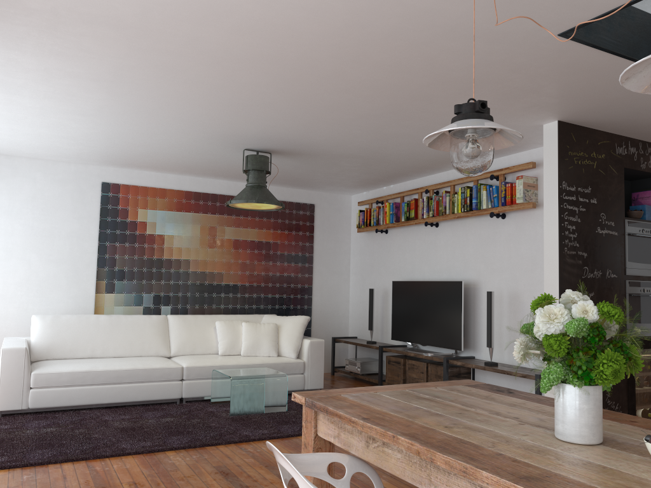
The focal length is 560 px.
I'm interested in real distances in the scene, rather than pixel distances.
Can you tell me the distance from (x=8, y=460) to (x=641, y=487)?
12.0ft

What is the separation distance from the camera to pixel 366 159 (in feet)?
19.2

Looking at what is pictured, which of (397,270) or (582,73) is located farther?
(397,270)

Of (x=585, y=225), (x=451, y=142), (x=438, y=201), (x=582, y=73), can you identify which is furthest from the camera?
(x=438, y=201)

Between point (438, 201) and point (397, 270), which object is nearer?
point (438, 201)

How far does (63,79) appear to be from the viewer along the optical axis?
375cm

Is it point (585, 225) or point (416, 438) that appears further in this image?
point (585, 225)

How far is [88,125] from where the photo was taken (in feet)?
15.9

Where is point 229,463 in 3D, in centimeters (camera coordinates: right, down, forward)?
(-63, 144, 370)

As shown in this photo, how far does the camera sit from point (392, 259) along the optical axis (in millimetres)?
7142

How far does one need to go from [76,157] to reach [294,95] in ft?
10.7

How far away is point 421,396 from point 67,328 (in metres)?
4.38

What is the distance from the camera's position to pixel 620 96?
380 cm

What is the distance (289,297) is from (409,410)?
18.3 ft

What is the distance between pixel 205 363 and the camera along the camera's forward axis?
555 centimetres

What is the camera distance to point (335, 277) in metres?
7.93

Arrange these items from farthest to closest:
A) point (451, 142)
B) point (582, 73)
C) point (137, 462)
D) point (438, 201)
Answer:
point (438, 201)
point (137, 462)
point (582, 73)
point (451, 142)

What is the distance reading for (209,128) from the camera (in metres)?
4.83

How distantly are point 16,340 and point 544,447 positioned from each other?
513 cm

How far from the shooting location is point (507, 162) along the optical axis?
553 cm

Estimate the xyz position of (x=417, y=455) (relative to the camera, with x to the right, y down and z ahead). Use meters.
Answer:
(0.26, 0.59, 1.58)

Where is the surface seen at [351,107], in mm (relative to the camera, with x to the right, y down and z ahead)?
(195, -1015, 4175)

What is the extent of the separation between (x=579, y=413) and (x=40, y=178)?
6140mm
